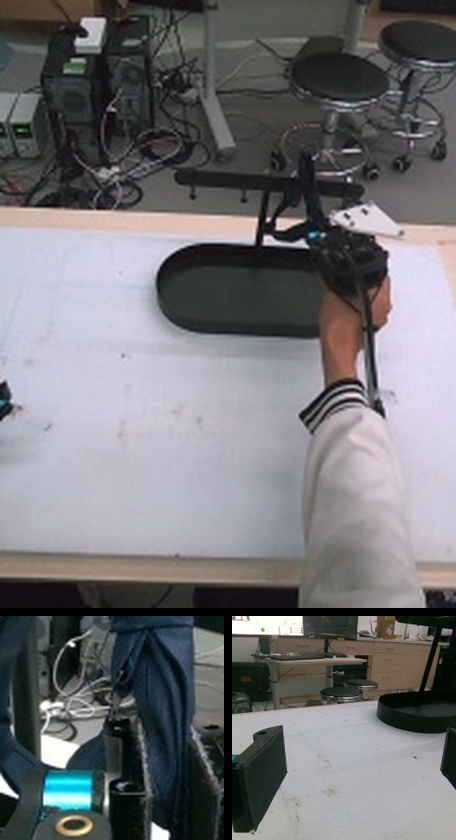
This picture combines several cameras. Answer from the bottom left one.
Prompt: is the dark blue cloth strip at pixel <153, 668> behind point <204, 707> depth-wise
Response: No.

Prompt: Which of point <56, 781> and point <212, 676> is the camera farther from?
Response: point <212, 676>

Prompt: is point <144, 754> closer than 71 mm to the camera
Response: No.

Prompt: how far away is the dark blue cloth strip at pixel <153, 668> from point <56, 781>
Use millimeters. Number only.
Response: 31

Prompt: what is distance between point <208, 795> and point <56, 783>
Use millimeters. Number only.
Response: 28

Prompt: Depth reading at point <223, 647> (millimeters)? Number only.
Response: 2050

Prompt: Point <204, 707> and point <144, 754>: distance (millimeters)? Number only.
Response: 1540

